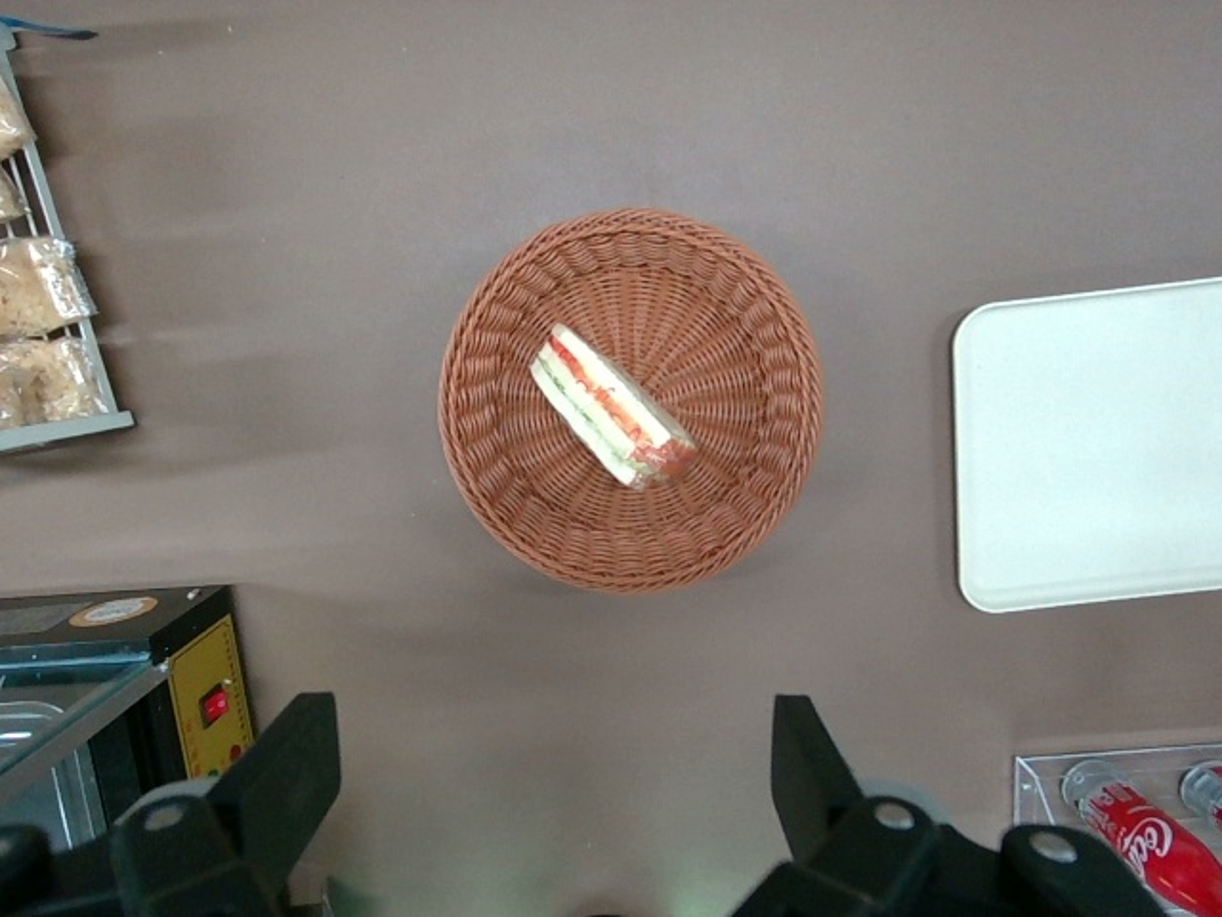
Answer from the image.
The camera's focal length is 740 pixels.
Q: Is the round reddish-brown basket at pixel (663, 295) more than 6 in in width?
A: yes
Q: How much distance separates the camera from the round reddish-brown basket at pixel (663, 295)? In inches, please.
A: about 23.1 in
